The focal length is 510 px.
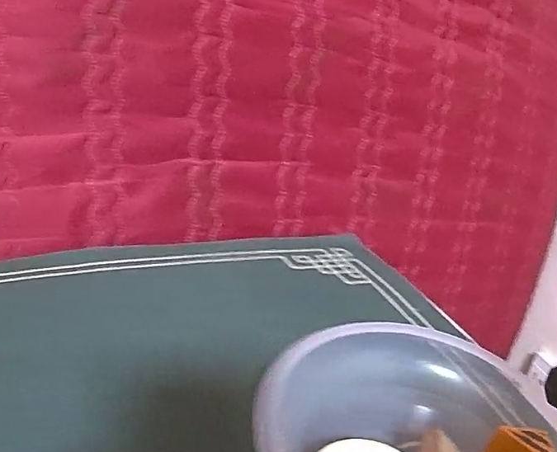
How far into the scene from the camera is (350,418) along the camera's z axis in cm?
29.8

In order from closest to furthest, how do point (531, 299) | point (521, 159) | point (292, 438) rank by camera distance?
point (292, 438) → point (521, 159) → point (531, 299)

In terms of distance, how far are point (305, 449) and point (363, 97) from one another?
1.341ft

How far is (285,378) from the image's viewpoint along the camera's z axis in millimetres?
273

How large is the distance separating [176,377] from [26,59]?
0.30 metres

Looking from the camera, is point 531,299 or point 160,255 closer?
point 160,255

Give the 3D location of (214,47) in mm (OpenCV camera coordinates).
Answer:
(-50, -171, 462)

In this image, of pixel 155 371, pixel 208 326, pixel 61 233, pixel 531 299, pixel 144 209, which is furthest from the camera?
pixel 531 299

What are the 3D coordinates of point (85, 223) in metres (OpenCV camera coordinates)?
(-0.179, -0.006, 0.454)

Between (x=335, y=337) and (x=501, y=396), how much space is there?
13.5cm

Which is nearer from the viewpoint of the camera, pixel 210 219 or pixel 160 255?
pixel 160 255

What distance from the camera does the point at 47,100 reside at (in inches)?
15.97

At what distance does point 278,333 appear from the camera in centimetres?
37.6

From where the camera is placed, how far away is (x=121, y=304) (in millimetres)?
373

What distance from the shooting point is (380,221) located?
24.65 inches

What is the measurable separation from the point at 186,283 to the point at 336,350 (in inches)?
6.22

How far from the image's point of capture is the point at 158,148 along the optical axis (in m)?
0.47

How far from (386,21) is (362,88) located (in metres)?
0.09

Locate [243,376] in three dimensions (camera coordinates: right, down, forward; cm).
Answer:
(-2.2, 9.8, 32.2)

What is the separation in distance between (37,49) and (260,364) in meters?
0.32

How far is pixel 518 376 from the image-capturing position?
1.077ft

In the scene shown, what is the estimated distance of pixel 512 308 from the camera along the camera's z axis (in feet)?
2.79

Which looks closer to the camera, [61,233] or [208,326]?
[208,326]
